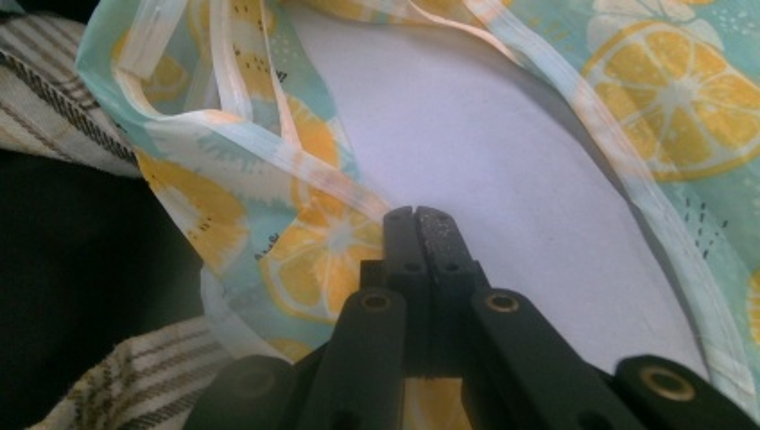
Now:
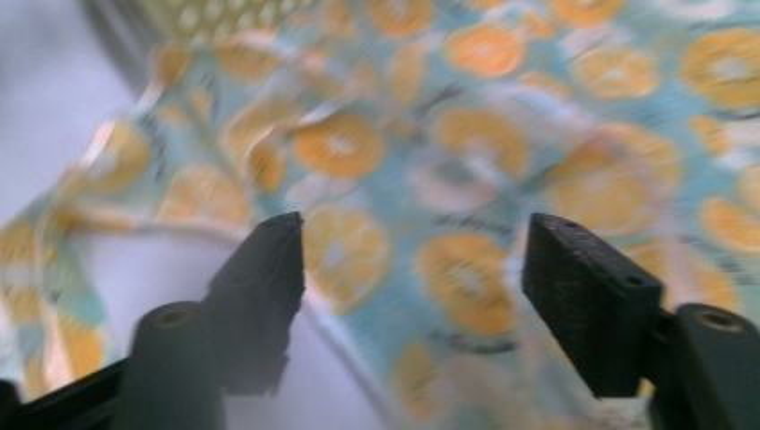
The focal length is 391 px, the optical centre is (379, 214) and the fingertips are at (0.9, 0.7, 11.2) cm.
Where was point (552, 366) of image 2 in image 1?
out of view
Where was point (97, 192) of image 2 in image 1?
out of view
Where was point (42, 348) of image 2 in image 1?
[279, 129]
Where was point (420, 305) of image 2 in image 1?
out of view
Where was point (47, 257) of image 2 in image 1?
[269, 24]
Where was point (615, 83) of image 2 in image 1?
out of view
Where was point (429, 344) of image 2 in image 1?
out of view
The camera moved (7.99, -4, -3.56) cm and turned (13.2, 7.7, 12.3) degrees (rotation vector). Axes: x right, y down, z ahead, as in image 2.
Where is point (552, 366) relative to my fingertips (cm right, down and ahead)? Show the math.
Match in image 1: out of view, so can't triangulate
Estimated depth ≈ 14.6 cm
Right of the camera = (x − centre x) × depth ÷ focal length = (552 − 379) × 14.6 ÷ 391 = 6.5 cm
Down from the camera = (y − centre y) × depth ÷ focal length = (366 − 214) × 14.6 ÷ 391 = 5.7 cm
Offset = (right, down, depth) − fingertips = (6.5, 5.7, 14.6) − (0.9, 0.7, 11.2) = (5.6, 5.0, 3.4) cm
If I closed now, would that point be between the fingertips? no
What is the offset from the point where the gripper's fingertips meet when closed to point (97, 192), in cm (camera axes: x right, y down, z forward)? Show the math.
Match in image 1: out of view, so can't triangulate
Estimated depth ≈ 17.9 cm
Right of the camera = (x − centre x) × depth ÷ focal length = (97 − 379) × 17.9 ÷ 391 = -12.9 cm
Down from the camera = (y − centre y) × depth ÷ focal length = (192 − 214) × 17.9 ÷ 391 = -1.0 cm
Offset = (right, down, depth) − fingertips = (-12.9, -1.0, 17.9) − (0.9, 0.7, 11.2) = (-13.8, -1.7, 6.7) cm
If I closed now, would that point be between the fingertips? no
